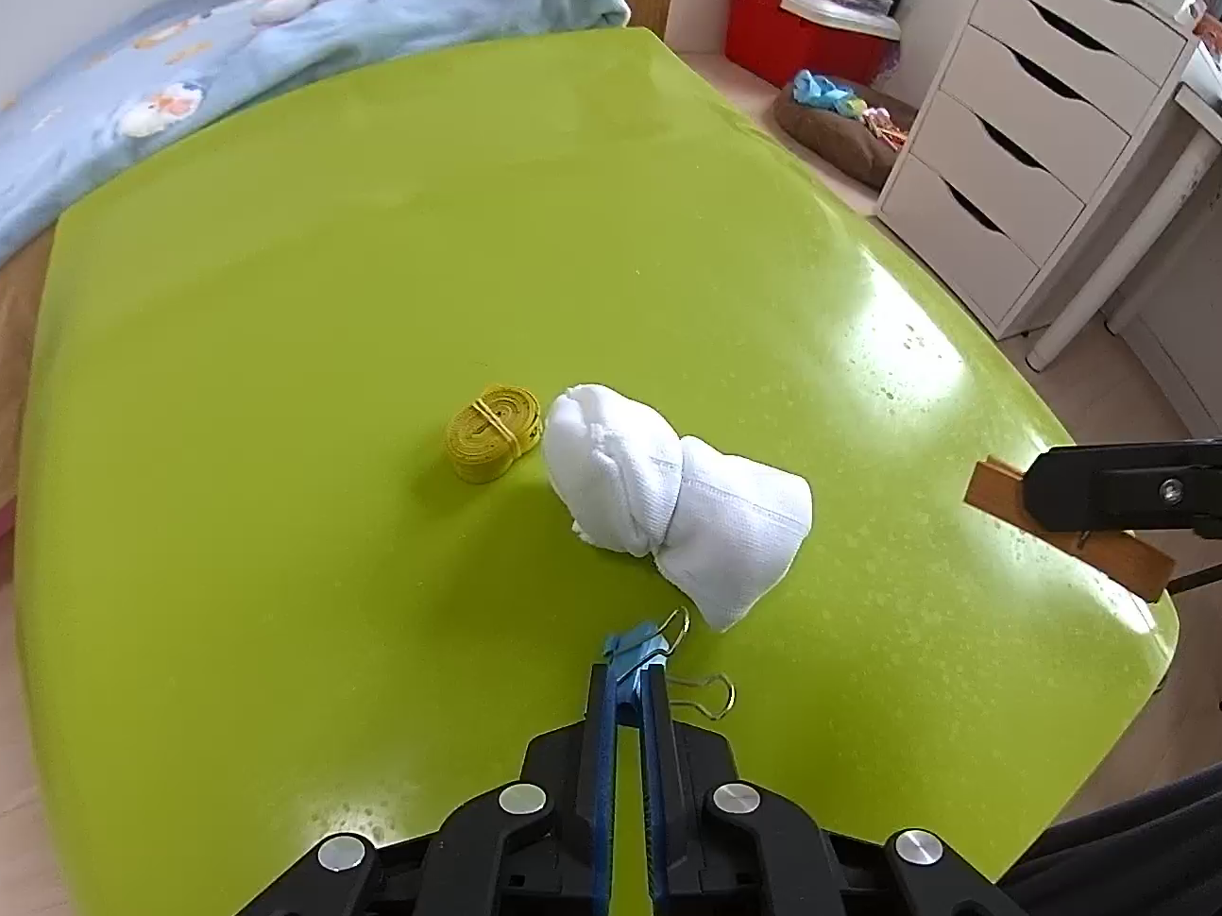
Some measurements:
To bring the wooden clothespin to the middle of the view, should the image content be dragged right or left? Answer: Left.
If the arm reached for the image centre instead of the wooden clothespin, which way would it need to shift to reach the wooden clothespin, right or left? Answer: Right.
